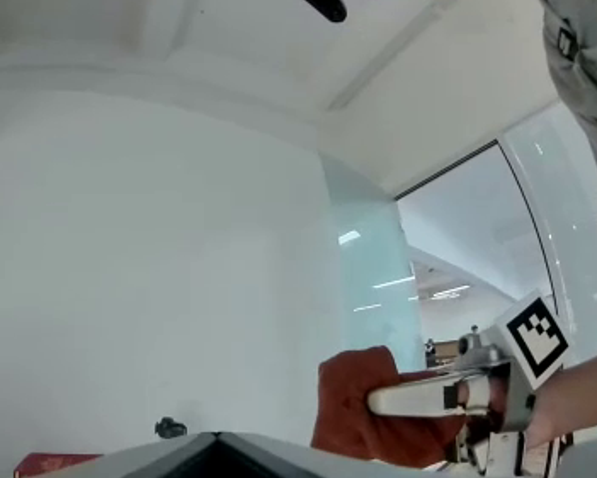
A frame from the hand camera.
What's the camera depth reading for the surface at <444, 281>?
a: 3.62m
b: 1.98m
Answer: a
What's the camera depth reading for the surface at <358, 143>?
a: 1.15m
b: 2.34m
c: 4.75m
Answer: b
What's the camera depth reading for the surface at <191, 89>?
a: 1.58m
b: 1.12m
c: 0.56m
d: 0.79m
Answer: a
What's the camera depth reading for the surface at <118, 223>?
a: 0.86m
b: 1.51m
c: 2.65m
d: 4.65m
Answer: a
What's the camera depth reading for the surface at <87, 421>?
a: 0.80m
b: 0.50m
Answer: b
